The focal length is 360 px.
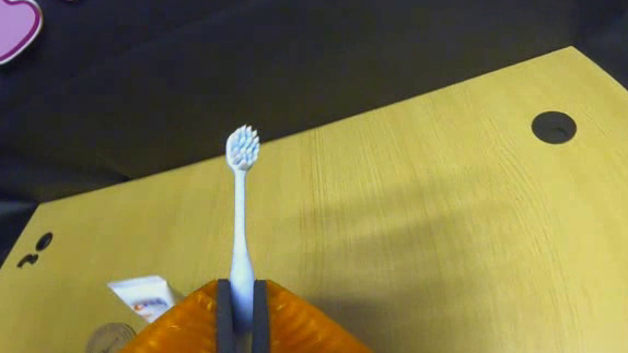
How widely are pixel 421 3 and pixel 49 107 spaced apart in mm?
480

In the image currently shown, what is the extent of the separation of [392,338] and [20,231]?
2.835ft

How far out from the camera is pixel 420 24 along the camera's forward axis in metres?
0.34

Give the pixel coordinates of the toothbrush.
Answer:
(241,209)

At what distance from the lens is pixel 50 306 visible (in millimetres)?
403

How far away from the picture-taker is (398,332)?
26.0cm

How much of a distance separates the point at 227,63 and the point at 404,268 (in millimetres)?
296

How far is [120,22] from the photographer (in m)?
0.28

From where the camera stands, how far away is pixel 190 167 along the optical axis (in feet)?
1.75

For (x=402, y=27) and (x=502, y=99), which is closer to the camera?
(x=402, y=27)

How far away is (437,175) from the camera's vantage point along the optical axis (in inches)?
14.08

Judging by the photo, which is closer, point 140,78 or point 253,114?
point 140,78

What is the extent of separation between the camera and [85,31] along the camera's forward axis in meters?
0.28

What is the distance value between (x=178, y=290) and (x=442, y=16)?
46.0cm

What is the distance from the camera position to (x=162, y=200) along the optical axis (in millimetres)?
504

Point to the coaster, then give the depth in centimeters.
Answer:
(107, 342), 33.4 centimeters

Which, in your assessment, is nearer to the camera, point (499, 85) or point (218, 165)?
point (499, 85)

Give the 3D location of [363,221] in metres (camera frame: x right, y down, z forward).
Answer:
(0.052, 0.052, 0.355)

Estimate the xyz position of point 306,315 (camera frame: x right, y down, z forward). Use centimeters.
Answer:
(0.0, 5.6, 11.6)
